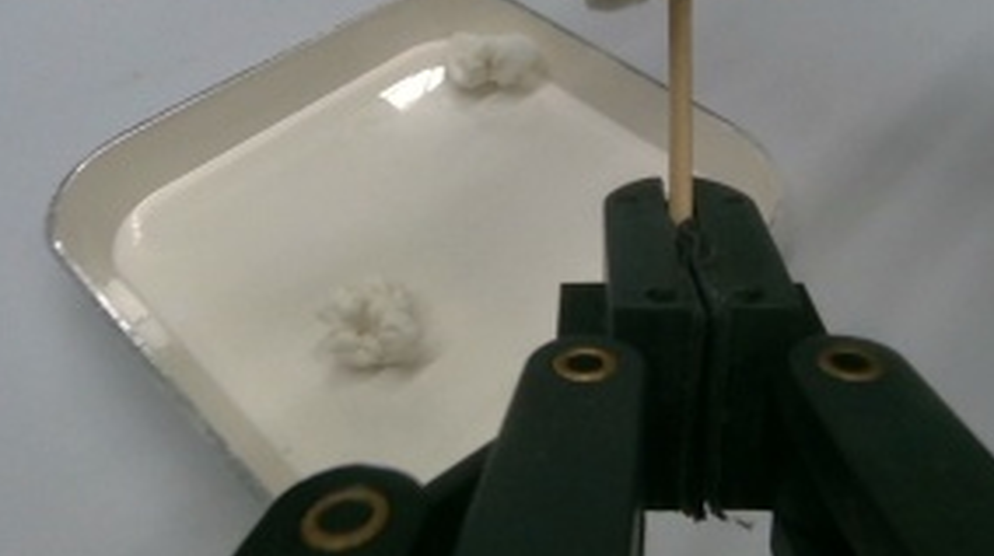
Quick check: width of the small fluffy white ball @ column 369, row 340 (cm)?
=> Somewhere near 2.0 cm.
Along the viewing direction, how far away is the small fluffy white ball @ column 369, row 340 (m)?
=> About 0.176 m.
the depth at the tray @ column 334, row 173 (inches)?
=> 8.8 in, roughly.
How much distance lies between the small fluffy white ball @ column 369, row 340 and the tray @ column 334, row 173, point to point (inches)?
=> Straight line: 2.6 in.
